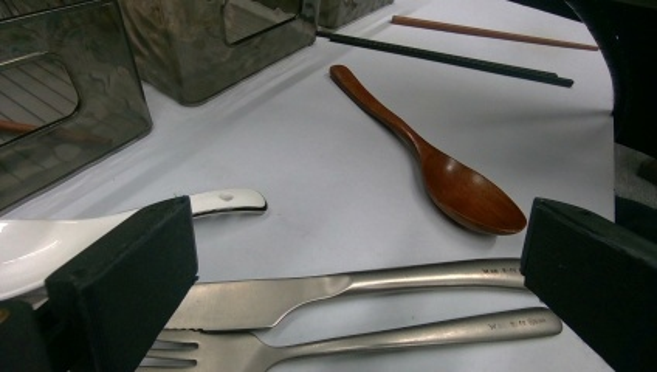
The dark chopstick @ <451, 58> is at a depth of 32.4 centimetres.
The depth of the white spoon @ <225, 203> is 16.0 centimetres.
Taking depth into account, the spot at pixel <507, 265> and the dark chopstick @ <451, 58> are 23.0 centimetres apart.
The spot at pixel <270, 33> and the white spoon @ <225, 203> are 15.0 centimetres apart.
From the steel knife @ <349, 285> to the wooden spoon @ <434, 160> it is 9.6 centimetres.
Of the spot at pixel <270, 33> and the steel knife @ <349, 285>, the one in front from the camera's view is the steel knife @ <349, 285>.
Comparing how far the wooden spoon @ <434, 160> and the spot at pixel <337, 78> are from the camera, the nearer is the wooden spoon @ <434, 160>.
